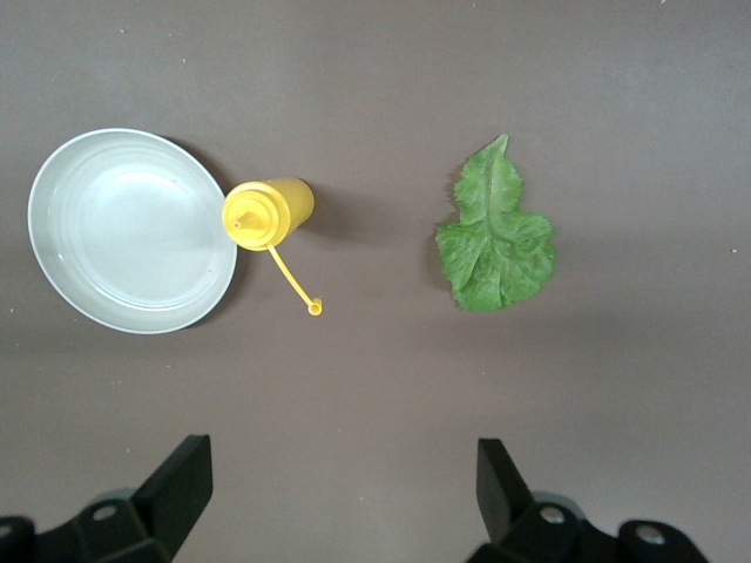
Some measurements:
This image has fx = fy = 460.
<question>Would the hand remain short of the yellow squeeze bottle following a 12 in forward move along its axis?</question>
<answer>Nope.</answer>
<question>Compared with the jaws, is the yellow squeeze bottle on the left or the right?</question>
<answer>Left.</answer>
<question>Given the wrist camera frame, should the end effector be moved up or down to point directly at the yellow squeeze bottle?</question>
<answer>Up.</answer>
